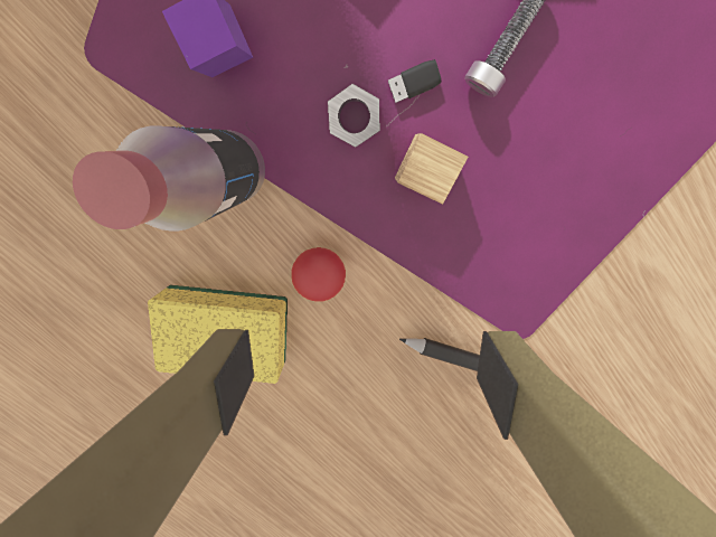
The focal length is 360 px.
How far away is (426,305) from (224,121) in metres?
0.203

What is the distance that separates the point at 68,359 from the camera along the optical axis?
0.322 metres

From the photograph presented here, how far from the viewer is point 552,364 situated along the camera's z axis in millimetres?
307

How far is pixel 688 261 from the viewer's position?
10.74 inches

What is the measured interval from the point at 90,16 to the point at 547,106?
30.3cm

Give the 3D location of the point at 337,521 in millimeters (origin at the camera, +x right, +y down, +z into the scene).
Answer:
(-22, 267, 381)

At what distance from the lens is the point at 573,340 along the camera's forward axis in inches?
11.76

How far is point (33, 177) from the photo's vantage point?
0.268 m

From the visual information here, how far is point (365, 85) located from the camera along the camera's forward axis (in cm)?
23.8

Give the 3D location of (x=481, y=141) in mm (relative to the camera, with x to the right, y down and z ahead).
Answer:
(85, -87, 247)

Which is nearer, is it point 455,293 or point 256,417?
point 455,293

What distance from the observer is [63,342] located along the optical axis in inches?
12.46

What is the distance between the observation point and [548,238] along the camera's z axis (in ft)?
0.881

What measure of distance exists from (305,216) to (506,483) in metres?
0.323

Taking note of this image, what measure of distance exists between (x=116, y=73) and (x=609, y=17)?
31.6 centimetres

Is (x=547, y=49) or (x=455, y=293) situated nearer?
(x=547, y=49)

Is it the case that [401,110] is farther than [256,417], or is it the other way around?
[256,417]
